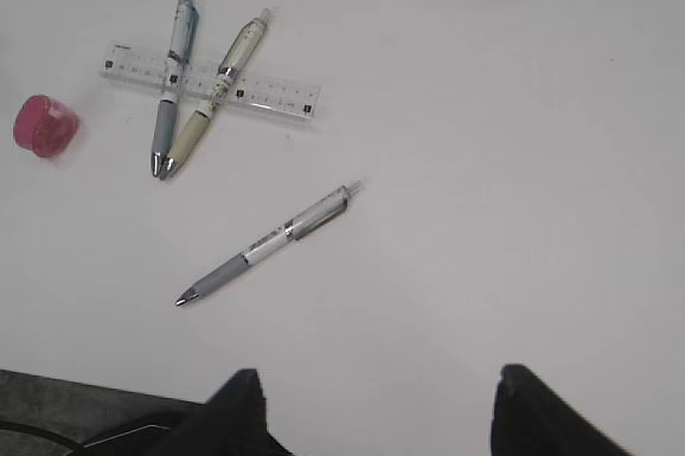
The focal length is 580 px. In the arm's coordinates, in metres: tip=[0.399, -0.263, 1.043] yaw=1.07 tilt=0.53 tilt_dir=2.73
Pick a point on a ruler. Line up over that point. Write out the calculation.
Ruler: pixel (127, 64)
Where the gripper would land: (389, 341)
Gap right in the picture ≈ -0.189 m
Gap up in the picture ≈ 0.200 m
Picture right, in the arm's axes = (cos(yaw), sin(yaw)) = (cos(1.07), sin(1.07)) = (0.480, 0.877)
Picture up, in the arm's axes = (-sin(yaw), cos(yaw)) = (-0.877, 0.480)
Move = gap right · picture right + gap up · picture up = -0.189 · (0.480, 0.877) + 0.200 · (-0.877, 0.480) = (-0.266, -0.070) m
New position = tip + move = (0.399, -0.263) + (-0.266, -0.070) = (0.133, -0.333) m
Distance to move = √((-0.266)² + (-0.070)²) = 0.275 m
Already lined up (within 0.02 m)? 0.275 ≥ 0.02, so no
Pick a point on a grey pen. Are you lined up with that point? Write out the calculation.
Grey pen: pixel (322, 212)
Where the gripper would land: (389, 341)
Gap right in the picture ≈ -0.046 m
Gap up in the picture ≈ 0.088 m
Picture right, in the arm's axes = (cos(yaw), sin(yaw)) = (cos(1.07), sin(1.07)) = (0.480, 0.877)
Picture up, in the arm's axes = (-sin(yaw), cos(yaw)) = (-0.877, 0.480)
Move = gap right · picture right + gap up · picture up = -0.046 · (0.480, 0.877) + 0.088 · (-0.877, 0.480) = (-0.099, 0.002) m
New position = tip + move = (0.399, -0.263) + (-0.099, 0.002) = (0.300, -0.261) m
Distance to move = √((-0.099)² + 0.002²) = 0.099 m
Lined up (within 0.02 m)? 0.099 ≥ 0.02, so no
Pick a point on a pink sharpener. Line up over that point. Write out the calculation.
Pink sharpener: pixel (45, 124)
Where the gripper would land: (389, 341)
Gap right in the picture ≈ -0.235 m
Gap up in the picture ≈ 0.148 m
Picture right, in the arm's axes = (cos(yaw), sin(yaw)) = (cos(1.07), sin(1.07)) = (0.480, 0.877)
Picture up, in the arm's axes = (-sin(yaw), cos(yaw)) = (-0.877, 0.480)
Move = gap right · picture right + gap up · picture up = -0.235 · (0.480, 0.877) + 0.148 · (-0.877, 0.480) = (-0.243, -0.135) m
New position = tip + move = (0.399, -0.263) + (-0.243, -0.135) = (0.156, -0.398) m
Distance to move = √((-0.243)² + (-0.135)²) = 0.278 m
Already lined up (within 0.02 m)? 0.278 ≥ 0.02, so no
